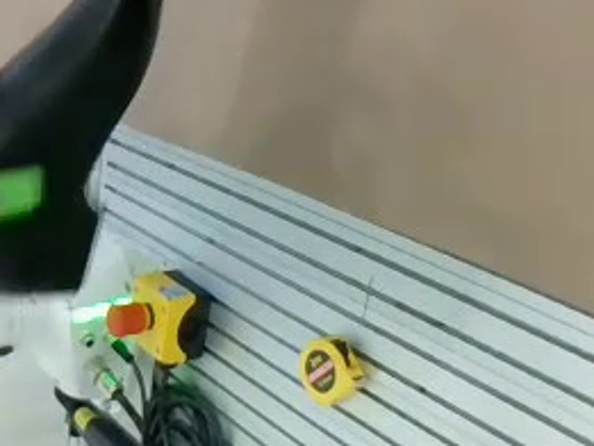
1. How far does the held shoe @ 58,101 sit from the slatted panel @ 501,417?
about 40 cm
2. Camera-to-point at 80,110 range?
about 46 cm
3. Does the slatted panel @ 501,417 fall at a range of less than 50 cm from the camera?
nope
